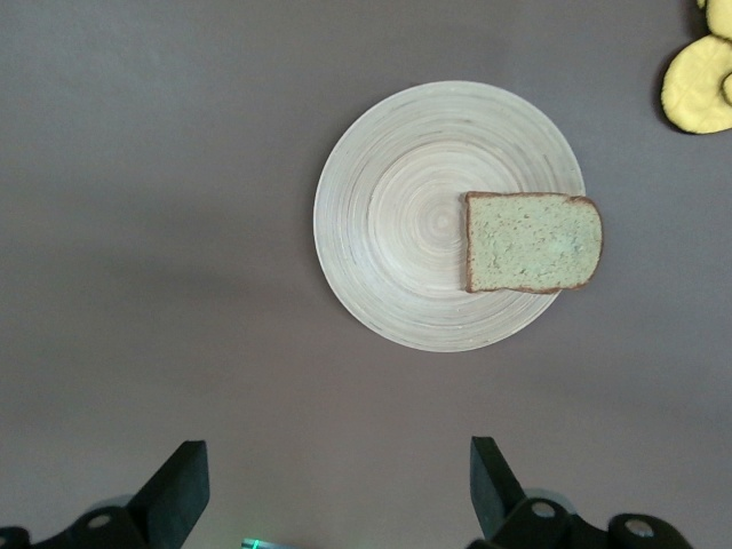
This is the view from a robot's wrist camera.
[INFO] claw tip to the bread distance: 38.8 centimeters
[INFO] claw tip to the plate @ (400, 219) distance: 38.5 centimeters
